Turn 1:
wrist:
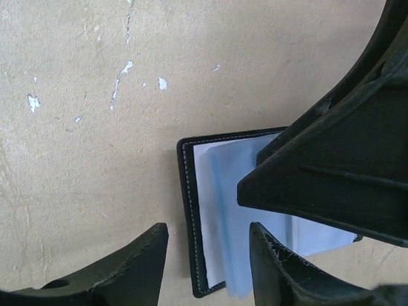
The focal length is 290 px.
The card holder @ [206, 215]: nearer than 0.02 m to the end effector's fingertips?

No

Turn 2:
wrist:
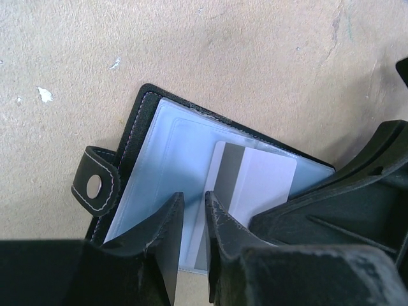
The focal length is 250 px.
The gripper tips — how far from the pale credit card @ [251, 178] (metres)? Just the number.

0.039

